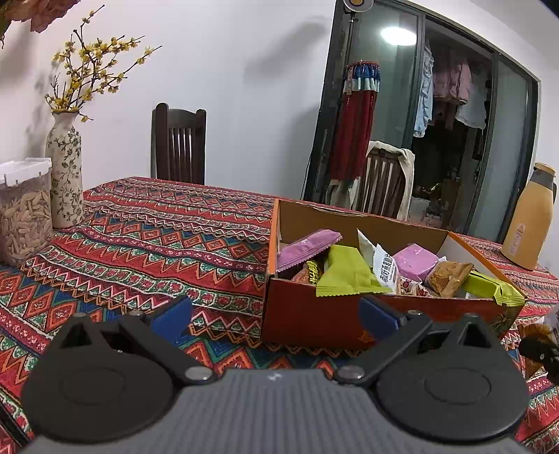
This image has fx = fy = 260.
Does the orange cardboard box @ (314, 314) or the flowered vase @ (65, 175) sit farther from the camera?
The flowered vase

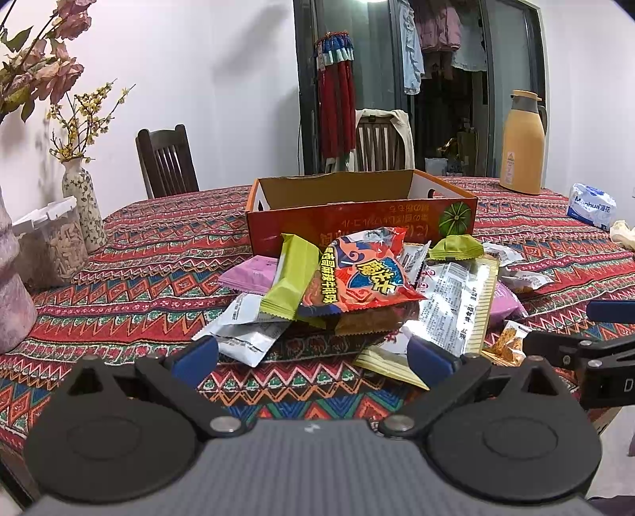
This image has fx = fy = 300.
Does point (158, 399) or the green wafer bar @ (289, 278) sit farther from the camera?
The green wafer bar @ (289, 278)

